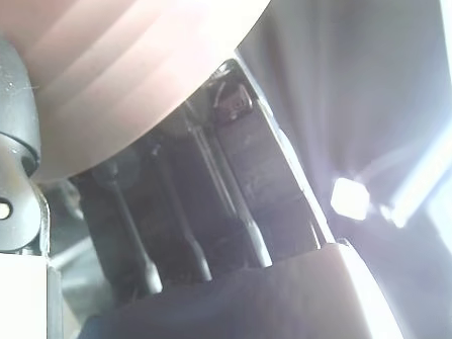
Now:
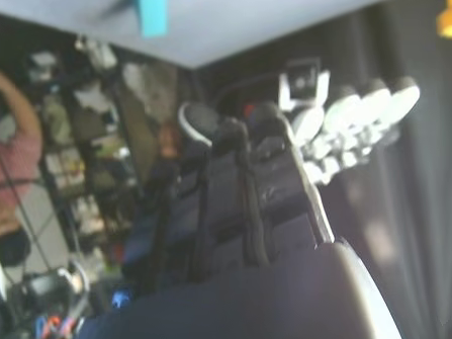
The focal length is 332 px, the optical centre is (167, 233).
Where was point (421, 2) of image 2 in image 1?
out of view
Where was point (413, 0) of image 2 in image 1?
out of view
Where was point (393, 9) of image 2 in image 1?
out of view
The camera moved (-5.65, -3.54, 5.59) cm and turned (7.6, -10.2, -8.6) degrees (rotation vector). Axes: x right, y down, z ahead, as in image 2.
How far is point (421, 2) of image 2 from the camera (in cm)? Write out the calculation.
Same point in image 1: out of view, so can't triangulate
Depth by eye ≈ 61.2 cm
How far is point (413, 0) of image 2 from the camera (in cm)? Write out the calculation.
Same point in image 1: out of view, so can't triangulate
Depth by eye ≈ 61.8 cm
